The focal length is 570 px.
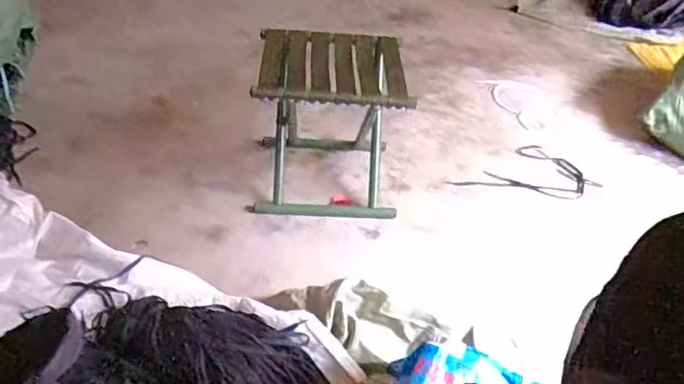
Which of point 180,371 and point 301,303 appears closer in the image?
point 180,371

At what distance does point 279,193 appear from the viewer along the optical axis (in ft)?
4.07

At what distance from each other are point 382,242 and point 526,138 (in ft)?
1.90

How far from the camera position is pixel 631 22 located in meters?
2.21

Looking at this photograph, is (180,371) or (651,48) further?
(651,48)

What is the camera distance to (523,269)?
3.709 ft

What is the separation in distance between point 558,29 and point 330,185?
1310 millimetres

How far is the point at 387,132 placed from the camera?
1494mm

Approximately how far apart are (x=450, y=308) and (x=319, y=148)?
613mm

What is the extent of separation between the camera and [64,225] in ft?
3.64

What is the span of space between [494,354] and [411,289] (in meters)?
0.19

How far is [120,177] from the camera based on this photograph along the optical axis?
1458mm

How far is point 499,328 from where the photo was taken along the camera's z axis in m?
0.93

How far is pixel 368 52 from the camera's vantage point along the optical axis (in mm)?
1206

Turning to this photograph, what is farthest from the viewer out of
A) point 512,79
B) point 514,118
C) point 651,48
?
point 651,48

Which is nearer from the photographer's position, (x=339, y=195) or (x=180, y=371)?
(x=180, y=371)

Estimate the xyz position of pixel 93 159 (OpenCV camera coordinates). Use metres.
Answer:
(-0.628, -0.083, 1.437)

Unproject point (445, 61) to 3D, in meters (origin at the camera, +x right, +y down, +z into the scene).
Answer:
(0.348, -0.438, 1.907)

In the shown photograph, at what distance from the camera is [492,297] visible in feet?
3.42

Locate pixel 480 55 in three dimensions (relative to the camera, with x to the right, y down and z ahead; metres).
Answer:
(0.480, -0.475, 1.968)

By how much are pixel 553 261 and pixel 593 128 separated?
580 millimetres

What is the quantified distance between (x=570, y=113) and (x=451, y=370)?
1106 mm

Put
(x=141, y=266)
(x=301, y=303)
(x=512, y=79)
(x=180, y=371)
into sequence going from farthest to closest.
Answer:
(x=512, y=79)
(x=141, y=266)
(x=301, y=303)
(x=180, y=371)
